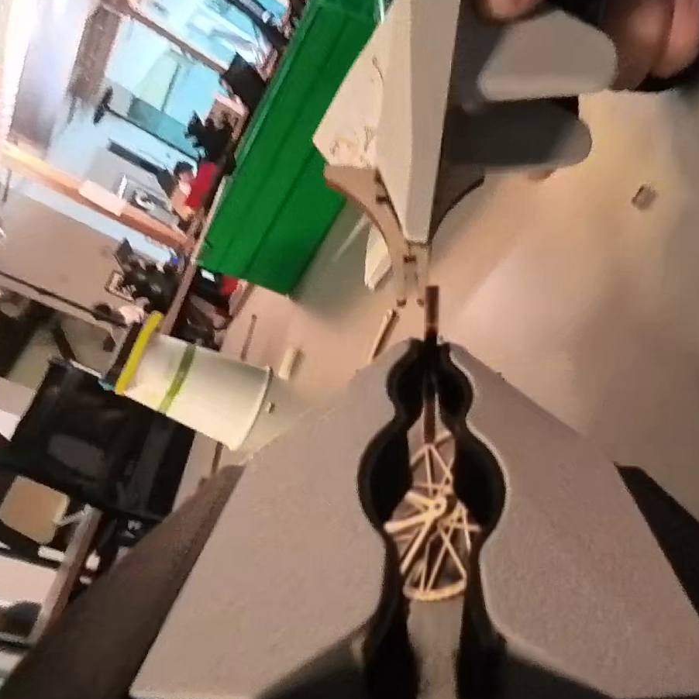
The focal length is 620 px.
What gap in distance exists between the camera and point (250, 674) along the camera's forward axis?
6.5 cm

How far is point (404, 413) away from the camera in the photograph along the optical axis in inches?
4.49

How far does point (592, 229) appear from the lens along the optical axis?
225 millimetres

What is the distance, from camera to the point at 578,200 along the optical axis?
0.24 meters

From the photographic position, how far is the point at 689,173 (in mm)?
189

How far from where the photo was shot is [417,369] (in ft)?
0.42

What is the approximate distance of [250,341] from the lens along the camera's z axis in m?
0.82

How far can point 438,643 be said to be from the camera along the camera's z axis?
0.20m
